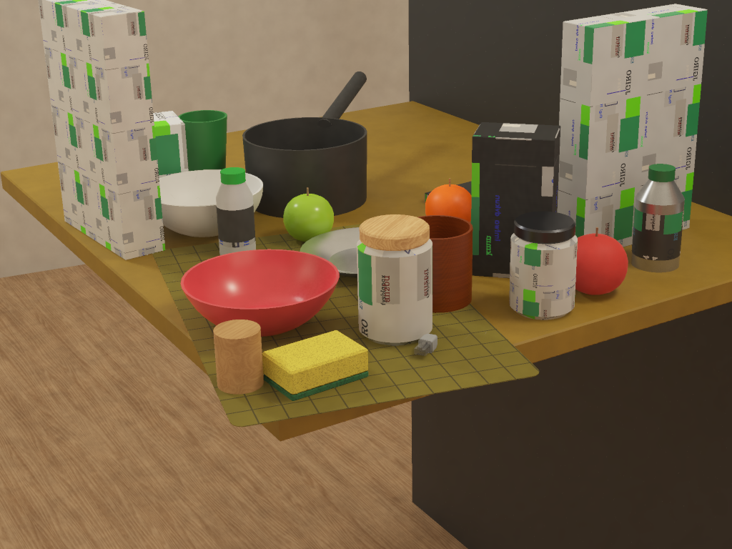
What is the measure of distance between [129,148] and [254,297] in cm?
25.4

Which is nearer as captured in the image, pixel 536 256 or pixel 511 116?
pixel 536 256

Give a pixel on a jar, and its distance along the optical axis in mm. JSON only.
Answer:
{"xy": [543, 265], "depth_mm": 1276}

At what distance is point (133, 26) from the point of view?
4.619 feet

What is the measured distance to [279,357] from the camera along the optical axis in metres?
1.163

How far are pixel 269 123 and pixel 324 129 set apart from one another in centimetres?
8.0

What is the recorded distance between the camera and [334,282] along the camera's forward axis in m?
1.279

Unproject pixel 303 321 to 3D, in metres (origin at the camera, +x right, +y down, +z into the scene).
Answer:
(-0.065, 0.049, 1.265)

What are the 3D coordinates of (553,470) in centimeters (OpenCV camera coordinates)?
(31.9, 33.3, 207.0)

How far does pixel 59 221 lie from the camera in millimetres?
1635

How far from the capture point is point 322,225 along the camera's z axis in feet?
4.959

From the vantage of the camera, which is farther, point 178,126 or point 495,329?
point 178,126

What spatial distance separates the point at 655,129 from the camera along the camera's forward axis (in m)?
1.467

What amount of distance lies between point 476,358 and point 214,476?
60.34 inches

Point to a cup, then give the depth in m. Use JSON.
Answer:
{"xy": [205, 139], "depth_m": 1.673}

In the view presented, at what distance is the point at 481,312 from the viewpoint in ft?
4.357

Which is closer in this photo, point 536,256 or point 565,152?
point 536,256

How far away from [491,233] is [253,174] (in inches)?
15.25

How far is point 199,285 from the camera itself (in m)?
1.324
